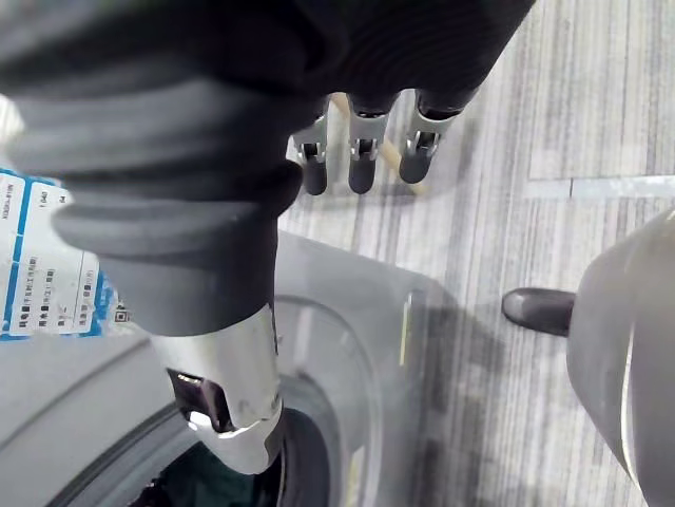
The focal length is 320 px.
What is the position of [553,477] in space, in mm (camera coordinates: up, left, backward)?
(-329, -348, -487)

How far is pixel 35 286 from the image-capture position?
140 millimetres

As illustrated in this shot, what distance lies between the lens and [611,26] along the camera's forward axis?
1.732ft

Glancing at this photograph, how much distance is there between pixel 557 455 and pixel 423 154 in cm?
57.5

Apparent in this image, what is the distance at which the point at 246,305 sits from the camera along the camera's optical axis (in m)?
0.07

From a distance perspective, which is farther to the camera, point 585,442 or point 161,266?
point 585,442

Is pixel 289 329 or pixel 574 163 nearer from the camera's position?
pixel 289 329

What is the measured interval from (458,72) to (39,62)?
7.4 cm

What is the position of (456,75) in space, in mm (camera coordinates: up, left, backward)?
(42, -28, -71)

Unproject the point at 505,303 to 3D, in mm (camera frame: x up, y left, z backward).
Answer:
(-65, -299, -537)

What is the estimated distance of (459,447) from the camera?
0.56 meters

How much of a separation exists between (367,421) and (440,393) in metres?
0.24

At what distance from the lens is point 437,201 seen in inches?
25.28

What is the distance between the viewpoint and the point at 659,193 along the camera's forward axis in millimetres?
469

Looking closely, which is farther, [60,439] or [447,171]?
[447,171]

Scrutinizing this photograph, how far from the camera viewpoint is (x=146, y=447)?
0.18m

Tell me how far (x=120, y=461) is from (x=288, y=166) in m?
0.19

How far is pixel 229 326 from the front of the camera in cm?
6.7

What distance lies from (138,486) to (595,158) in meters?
0.70

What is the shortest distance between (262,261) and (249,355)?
0.02 m

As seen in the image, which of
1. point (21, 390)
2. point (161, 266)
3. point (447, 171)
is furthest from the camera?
point (447, 171)

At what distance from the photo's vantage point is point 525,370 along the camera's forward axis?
0.53 m

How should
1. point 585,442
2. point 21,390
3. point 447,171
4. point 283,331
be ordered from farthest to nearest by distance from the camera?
point 447,171 → point 585,442 → point 283,331 → point 21,390
